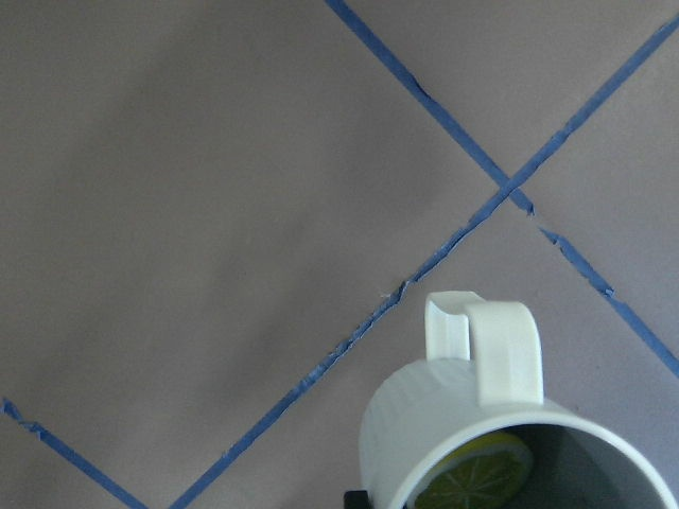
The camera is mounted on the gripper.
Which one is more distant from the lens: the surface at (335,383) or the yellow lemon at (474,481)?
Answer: the surface at (335,383)
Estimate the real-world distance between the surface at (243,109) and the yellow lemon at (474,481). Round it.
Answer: 28 centimeters
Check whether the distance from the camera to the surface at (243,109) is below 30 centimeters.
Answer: no
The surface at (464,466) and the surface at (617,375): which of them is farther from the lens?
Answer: the surface at (617,375)
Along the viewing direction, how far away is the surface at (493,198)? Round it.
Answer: 38 centimeters
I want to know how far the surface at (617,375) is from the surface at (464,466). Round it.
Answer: 30 centimeters
